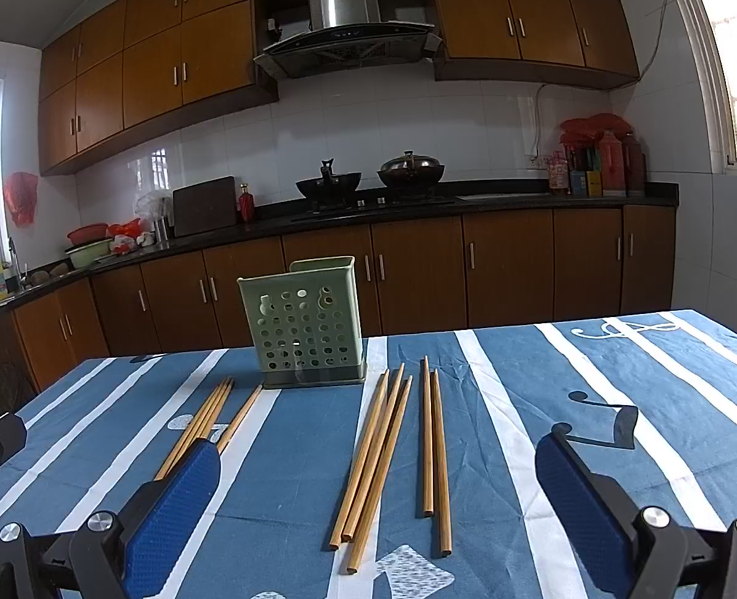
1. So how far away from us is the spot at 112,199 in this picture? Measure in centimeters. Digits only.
209.3
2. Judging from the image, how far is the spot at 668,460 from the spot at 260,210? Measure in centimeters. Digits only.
214.0
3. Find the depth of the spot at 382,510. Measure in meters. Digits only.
0.246
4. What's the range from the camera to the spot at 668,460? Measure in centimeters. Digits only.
22.5
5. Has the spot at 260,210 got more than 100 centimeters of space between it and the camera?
yep
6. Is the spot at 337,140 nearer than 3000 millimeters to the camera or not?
yep
